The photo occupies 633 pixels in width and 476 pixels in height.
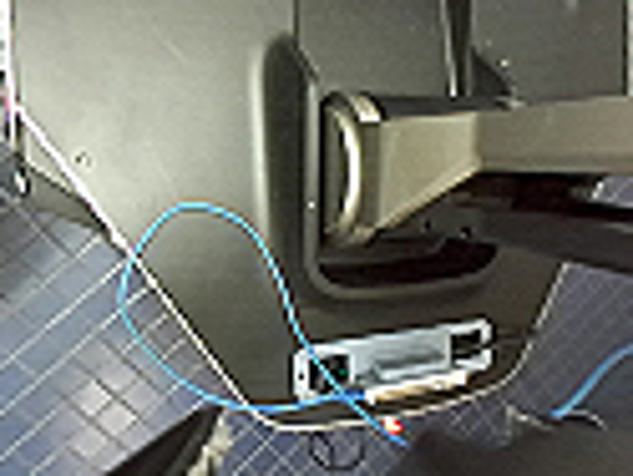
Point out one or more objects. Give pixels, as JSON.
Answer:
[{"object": "loose blue cable", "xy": [200, 210]}]

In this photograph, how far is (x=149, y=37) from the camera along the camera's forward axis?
35.1 centimetres

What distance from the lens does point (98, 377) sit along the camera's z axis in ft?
2.10

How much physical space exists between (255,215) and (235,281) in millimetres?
59

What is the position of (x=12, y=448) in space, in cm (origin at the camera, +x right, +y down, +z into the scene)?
(-43.4, 30.1, 60.4)

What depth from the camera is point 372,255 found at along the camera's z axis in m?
0.46

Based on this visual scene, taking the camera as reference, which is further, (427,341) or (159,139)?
(427,341)

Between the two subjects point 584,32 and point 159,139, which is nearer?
point 159,139

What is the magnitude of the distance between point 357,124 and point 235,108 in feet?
0.36

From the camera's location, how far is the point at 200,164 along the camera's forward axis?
368 millimetres

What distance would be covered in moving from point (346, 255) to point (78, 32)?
0.30 m

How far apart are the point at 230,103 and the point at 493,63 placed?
282 mm

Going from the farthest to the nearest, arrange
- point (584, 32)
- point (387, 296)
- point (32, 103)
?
point (584, 32)
point (387, 296)
point (32, 103)

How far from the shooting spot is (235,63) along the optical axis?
1.245ft

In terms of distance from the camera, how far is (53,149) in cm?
32.3

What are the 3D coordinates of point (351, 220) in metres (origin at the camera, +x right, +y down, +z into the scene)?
(0.026, -0.013, 0.343)

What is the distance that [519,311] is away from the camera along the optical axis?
50.8 cm

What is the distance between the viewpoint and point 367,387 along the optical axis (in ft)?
1.36
